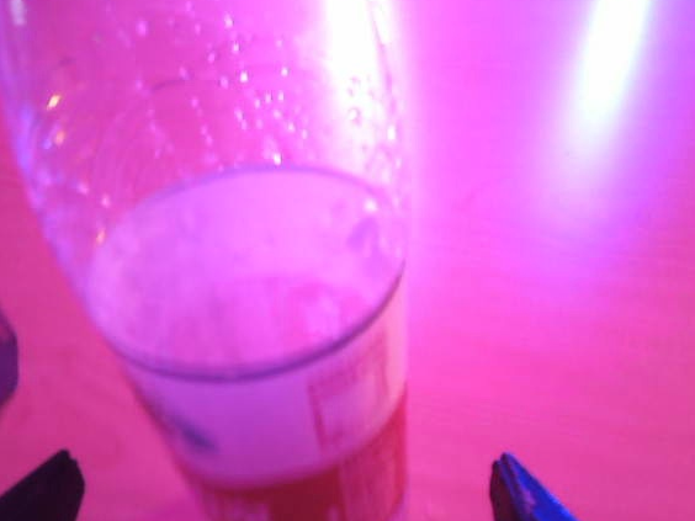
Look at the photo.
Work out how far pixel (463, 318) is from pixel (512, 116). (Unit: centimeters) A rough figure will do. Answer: 20
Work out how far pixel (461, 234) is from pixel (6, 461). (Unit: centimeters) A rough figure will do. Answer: 23
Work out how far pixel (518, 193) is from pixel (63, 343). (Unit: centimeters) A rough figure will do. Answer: 26
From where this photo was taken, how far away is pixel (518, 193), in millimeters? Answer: 333
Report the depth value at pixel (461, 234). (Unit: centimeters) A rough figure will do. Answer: 31
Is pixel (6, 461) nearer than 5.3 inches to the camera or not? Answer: No
